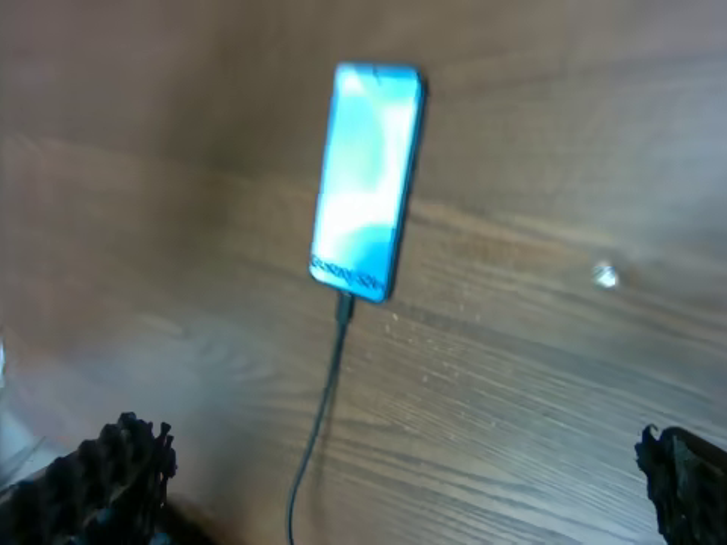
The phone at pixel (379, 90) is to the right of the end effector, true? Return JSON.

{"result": false}

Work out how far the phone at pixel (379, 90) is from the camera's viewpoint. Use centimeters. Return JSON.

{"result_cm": 33.8}

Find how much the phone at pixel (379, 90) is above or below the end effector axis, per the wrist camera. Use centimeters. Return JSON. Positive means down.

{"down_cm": -4.4}

